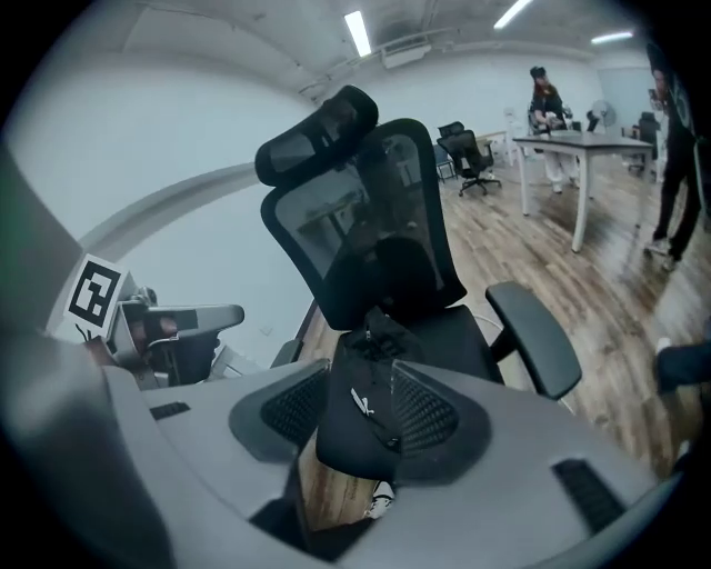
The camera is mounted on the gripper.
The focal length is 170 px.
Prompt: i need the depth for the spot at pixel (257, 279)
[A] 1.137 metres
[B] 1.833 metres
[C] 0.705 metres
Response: [A] 1.137 metres

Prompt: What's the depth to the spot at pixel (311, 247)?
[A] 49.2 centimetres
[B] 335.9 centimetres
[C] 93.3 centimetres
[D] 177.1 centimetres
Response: [A] 49.2 centimetres

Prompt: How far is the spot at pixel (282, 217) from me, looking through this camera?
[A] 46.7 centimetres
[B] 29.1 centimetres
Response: [A] 46.7 centimetres

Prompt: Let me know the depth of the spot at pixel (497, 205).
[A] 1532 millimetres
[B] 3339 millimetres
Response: [A] 1532 millimetres

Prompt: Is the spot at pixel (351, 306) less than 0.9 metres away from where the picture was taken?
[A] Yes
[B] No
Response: [A] Yes

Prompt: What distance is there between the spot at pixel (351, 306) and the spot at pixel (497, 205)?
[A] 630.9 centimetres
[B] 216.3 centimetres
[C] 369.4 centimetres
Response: [B] 216.3 centimetres

